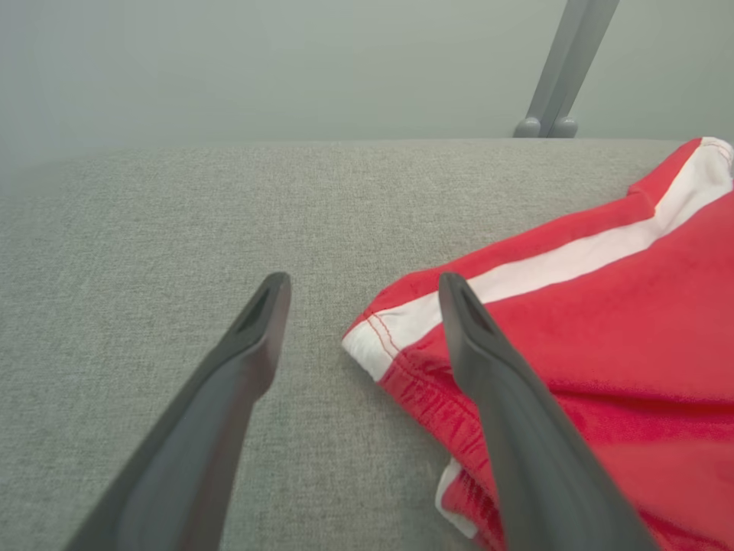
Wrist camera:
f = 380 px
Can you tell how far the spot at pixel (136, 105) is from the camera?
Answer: ~512 mm.
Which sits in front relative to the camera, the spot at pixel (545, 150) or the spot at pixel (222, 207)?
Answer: The spot at pixel (222, 207).
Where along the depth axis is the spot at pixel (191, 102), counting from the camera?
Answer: ~517 mm.
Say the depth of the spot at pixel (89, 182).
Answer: ~251 mm.
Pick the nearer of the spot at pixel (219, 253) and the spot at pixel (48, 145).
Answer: The spot at pixel (219, 253).
